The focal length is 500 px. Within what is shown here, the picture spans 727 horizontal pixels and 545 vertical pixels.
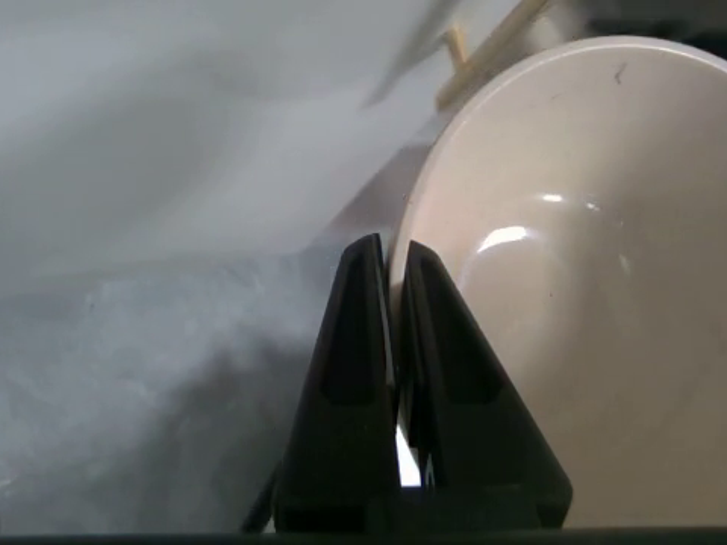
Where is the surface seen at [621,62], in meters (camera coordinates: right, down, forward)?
(0.065, -0.053, 0.127)

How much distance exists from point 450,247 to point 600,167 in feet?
0.178

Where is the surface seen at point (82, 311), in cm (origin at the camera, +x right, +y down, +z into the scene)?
(-37.5, 5.2, 65.2)

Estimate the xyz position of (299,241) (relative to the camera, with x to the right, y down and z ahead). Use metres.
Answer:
(-0.083, -0.040, 0.639)

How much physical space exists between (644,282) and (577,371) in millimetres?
38

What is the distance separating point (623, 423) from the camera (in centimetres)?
16.5

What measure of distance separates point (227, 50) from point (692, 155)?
0.176m

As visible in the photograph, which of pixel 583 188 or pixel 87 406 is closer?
pixel 583 188

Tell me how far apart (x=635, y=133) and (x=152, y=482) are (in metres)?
0.697

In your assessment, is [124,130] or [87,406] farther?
[87,406]

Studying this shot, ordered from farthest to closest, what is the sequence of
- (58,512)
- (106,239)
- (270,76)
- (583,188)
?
1. (58,512)
2. (106,239)
3. (270,76)
4. (583,188)

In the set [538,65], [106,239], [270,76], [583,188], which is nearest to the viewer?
[538,65]

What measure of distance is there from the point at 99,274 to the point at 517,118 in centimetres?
52.8

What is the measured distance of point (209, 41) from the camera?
200mm

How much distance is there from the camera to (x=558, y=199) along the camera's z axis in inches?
6.61

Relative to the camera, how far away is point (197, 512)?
0.665 metres

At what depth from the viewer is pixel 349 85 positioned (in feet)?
0.894

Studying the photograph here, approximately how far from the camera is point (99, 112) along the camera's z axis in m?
0.230

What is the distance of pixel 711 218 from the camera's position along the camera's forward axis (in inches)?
6.13

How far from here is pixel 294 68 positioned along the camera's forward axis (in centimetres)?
24.0

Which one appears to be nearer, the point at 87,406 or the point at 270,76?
the point at 270,76

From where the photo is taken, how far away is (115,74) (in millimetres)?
205
